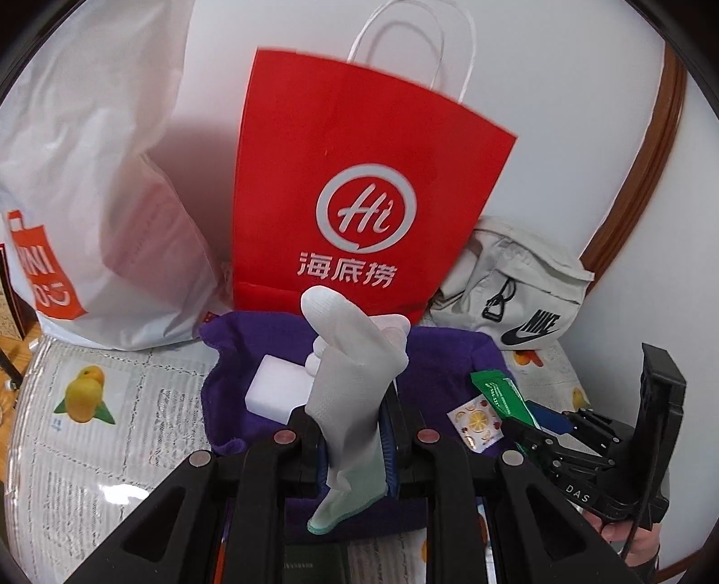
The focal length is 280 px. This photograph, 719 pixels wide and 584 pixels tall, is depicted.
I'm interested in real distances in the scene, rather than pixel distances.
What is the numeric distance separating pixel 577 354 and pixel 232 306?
0.762m

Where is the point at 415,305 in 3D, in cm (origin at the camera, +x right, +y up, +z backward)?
(6.5, -1.5, -31.8)

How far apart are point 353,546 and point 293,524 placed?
59 millimetres

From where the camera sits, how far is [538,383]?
376 mm

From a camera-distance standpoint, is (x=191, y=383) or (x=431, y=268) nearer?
(x=191, y=383)

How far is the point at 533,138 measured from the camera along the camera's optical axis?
0.317 meters

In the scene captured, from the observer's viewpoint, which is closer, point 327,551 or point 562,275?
point 327,551

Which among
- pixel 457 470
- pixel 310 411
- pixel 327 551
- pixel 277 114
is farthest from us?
pixel 277 114

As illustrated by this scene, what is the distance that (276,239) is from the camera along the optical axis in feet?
0.773

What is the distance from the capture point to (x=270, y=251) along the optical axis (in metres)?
0.244

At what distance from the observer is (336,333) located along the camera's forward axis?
3.92 inches

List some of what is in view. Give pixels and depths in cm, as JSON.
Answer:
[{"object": "red paper bag", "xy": [359, 189], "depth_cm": 21.3}, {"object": "purple towel", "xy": [454, 356], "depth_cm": 33.2}]

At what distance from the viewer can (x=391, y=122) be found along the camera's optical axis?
179mm

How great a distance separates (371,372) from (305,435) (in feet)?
0.115

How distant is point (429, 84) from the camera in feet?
0.843

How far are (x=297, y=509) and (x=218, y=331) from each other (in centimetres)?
16.6

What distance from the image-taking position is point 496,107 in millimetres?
282

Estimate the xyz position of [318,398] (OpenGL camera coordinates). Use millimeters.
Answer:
(-14, -37, -91)
